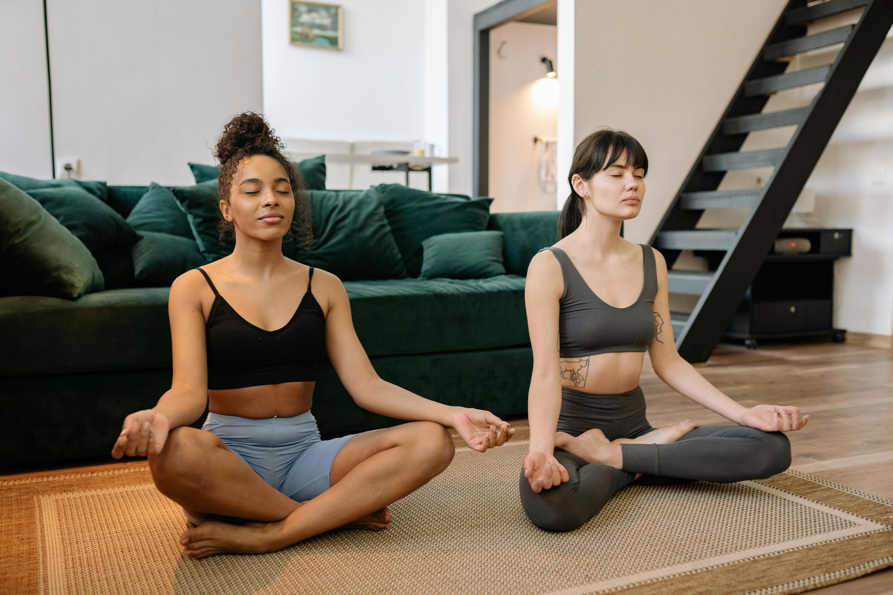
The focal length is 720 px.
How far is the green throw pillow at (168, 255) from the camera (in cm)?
258.6
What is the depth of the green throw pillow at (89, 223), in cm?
250.2
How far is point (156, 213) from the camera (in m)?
2.81
